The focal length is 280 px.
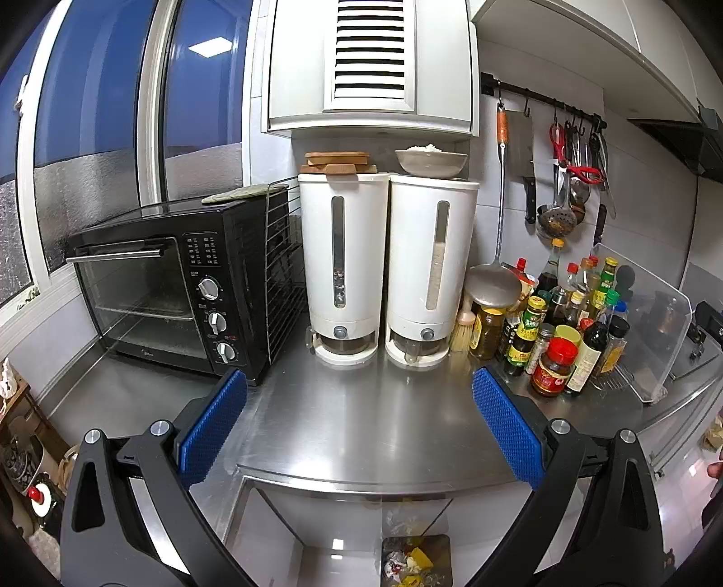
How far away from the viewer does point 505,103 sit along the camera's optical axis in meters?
0.472

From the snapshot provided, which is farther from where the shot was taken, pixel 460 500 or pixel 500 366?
pixel 500 366

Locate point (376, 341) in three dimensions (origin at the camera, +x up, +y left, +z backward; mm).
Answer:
(-118, -33, -638)

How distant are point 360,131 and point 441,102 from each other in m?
0.194

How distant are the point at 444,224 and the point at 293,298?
42.1 centimetres

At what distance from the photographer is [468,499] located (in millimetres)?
396

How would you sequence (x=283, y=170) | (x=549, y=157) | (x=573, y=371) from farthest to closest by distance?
1. (x=283, y=170)
2. (x=549, y=157)
3. (x=573, y=371)

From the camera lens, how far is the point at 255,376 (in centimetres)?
49.8

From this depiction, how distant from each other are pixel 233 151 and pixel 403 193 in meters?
0.597

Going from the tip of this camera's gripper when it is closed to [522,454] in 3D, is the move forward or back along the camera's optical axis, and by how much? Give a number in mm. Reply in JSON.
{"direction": "back", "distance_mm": 64}

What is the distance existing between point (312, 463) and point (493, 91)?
828 mm

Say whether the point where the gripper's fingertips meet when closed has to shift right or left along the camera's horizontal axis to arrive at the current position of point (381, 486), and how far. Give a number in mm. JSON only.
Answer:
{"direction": "right", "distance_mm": 28}

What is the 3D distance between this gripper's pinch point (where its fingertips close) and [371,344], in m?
0.507

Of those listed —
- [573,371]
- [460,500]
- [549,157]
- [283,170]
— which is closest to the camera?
[460,500]

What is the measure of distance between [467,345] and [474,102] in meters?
0.540

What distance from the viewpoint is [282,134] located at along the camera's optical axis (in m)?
0.550

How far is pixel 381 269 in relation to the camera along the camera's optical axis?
53.9 centimetres

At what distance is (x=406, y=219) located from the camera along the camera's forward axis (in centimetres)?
46.9

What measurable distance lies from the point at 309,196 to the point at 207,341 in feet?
1.070

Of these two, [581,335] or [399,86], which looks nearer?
[399,86]

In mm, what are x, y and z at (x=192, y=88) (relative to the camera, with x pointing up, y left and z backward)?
(679, 566, -612)

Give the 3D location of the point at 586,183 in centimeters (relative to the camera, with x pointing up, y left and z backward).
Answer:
(26.0, -54.4, -47.1)

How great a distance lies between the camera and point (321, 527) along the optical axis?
20.02 inches

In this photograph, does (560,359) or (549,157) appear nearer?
(560,359)

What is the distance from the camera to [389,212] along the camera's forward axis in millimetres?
512

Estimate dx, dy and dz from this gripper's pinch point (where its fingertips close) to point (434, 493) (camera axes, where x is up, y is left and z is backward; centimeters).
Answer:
(-26.5, -10.7, -18.9)

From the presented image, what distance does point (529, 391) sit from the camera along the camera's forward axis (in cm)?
49.1
